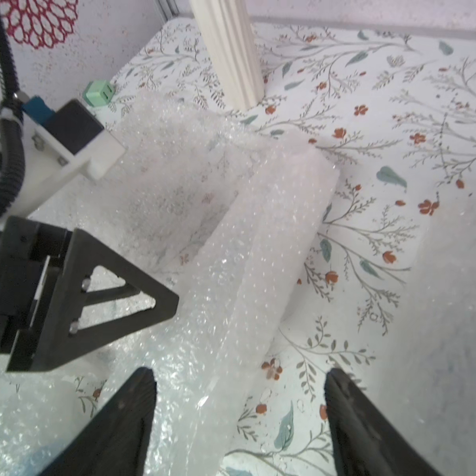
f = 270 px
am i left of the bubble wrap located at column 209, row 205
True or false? False
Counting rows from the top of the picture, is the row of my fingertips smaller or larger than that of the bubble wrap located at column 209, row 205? The row number is larger for the fingertips.
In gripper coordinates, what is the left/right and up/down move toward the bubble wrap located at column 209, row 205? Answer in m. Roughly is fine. It's 0.04 m left and 0.03 m down in the gripper's frame.
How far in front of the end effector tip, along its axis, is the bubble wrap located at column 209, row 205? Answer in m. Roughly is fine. Looks like 0.25 m.
